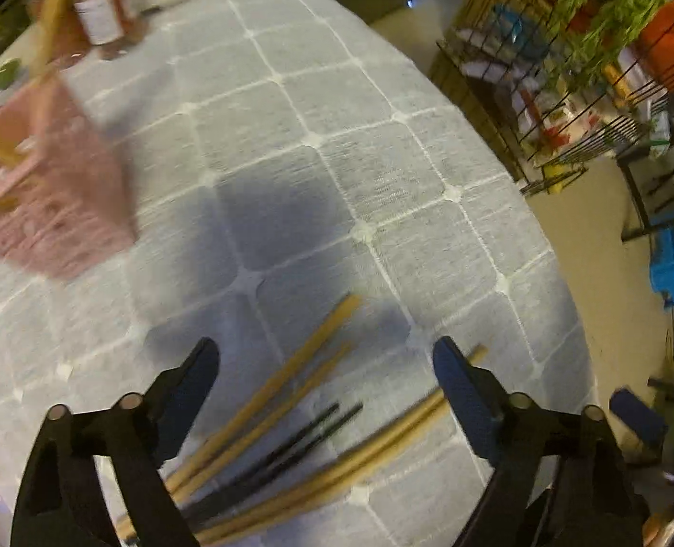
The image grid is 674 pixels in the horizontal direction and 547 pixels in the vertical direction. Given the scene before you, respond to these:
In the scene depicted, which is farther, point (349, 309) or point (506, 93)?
point (506, 93)

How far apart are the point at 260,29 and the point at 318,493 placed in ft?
1.179

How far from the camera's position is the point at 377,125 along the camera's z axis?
191mm

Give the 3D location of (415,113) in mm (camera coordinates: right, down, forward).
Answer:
(62, -123, 199)

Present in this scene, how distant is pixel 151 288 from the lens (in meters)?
0.145

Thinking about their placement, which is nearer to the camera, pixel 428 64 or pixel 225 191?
pixel 225 191

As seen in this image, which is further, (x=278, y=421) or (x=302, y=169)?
(x=302, y=169)

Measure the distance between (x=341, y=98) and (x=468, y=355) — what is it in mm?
198

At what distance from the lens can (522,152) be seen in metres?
0.344

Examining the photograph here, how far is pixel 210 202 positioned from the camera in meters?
0.161

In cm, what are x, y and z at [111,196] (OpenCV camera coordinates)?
(-12.6, -4.2, 12.6)

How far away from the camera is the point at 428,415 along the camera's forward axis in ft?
0.492

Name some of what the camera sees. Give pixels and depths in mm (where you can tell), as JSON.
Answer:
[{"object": "pink perforated holder", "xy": [54, 199]}, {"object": "grey checked tablecloth", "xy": [328, 117], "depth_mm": 186}]

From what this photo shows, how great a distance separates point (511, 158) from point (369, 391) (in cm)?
40.0

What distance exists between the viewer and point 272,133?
17.7 cm

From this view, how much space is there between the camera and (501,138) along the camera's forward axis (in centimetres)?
36.4

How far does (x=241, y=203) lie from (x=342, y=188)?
0.202ft

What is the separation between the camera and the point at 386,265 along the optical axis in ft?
0.556
